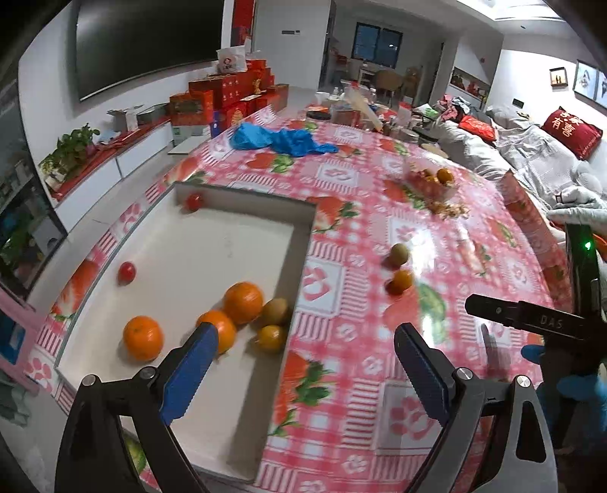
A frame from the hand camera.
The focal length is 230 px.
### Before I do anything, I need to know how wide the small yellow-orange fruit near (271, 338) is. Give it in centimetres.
2.4

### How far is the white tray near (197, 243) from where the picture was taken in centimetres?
26.2

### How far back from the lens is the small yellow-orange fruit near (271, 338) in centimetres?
18.3

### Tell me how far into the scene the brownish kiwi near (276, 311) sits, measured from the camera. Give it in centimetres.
19.7

